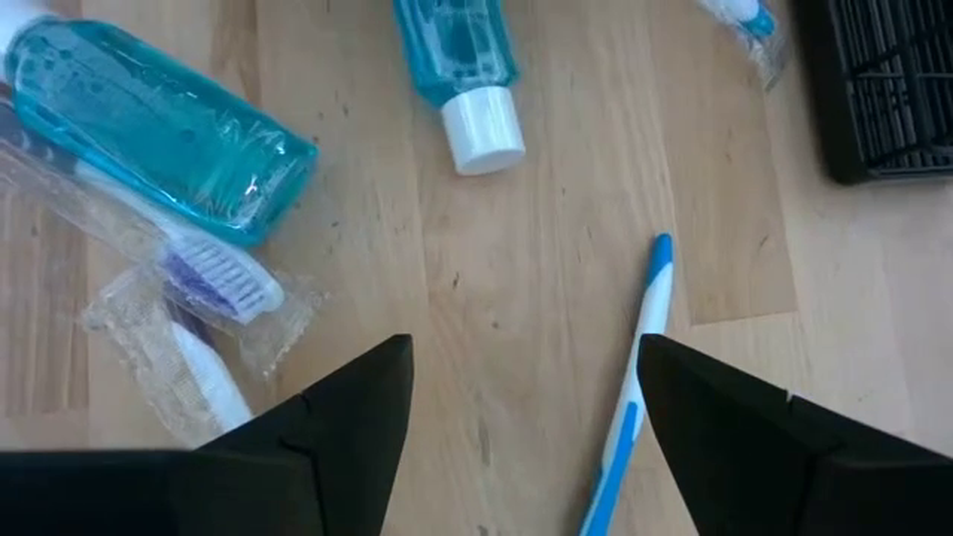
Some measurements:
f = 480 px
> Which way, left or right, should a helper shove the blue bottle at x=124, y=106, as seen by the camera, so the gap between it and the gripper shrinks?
Right
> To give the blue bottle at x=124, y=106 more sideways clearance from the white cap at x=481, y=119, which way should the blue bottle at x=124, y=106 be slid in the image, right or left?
Left
